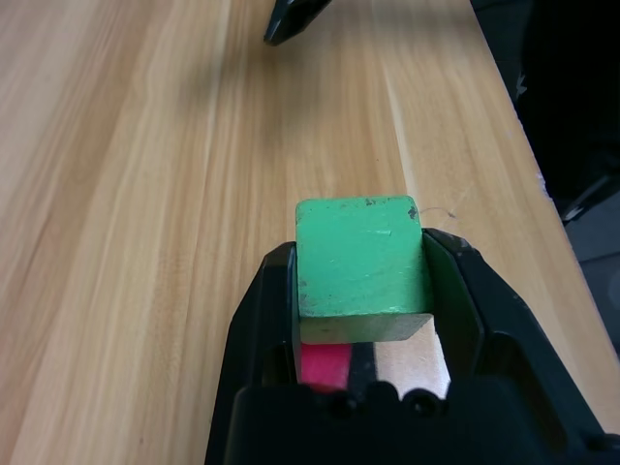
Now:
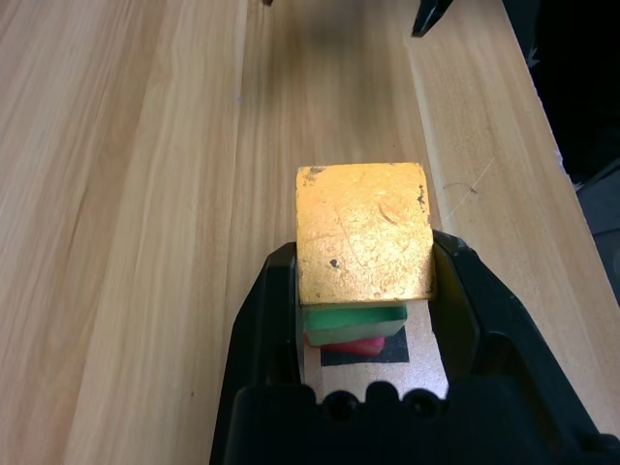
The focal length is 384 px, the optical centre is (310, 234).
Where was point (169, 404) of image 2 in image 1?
[115, 451]
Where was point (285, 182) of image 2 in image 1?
[254, 208]
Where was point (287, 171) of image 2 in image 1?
[257, 197]
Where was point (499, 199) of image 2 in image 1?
[479, 224]
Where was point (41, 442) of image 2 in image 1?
out of view
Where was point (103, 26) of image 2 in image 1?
[80, 55]
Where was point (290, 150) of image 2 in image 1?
[261, 175]
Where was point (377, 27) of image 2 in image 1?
[354, 53]
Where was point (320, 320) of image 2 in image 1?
hidden
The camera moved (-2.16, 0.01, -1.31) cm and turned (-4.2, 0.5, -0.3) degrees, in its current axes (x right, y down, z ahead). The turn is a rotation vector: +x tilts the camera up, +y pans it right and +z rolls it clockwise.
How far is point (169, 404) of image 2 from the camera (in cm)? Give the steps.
Match in image 1: (115, 451)
Lens distortion: small
Without the rotation = (115, 451) rotated by (4.2, -0.5, 0.3) degrees = (117, 415)
Shift in x = 117 - 169 = -52 px
Pixels from centre = 117 - 310 = -193 px
Depth = (focal length × move right - pixels from centre × move ahead) / shift = (384 × (-2.16) - (-193) × (-1.31)) / (-52) = (-829.44 - 252.83) / (-52) = -1082.27 / (-52) = 20.8 cm
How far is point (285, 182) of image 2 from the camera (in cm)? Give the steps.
Match in image 1: (254, 208)
Lens distortion: small
Without the rotation = (254, 208) rotated by (4.2, -0.5, 0.3) degrees = (250, 179)
Shift in x = 250 - 285 = -35 px
Pixels from centre = 250 - 310 = -60 px
Depth = (focal length × move right - pixels from centre × move ahead) / shift = (384 × (-2.16) - (-60) × (-1.31)) / (-35) = (-829.44 - 78.6) / (-35) = -908.04 / (-35) = 25.9 cm
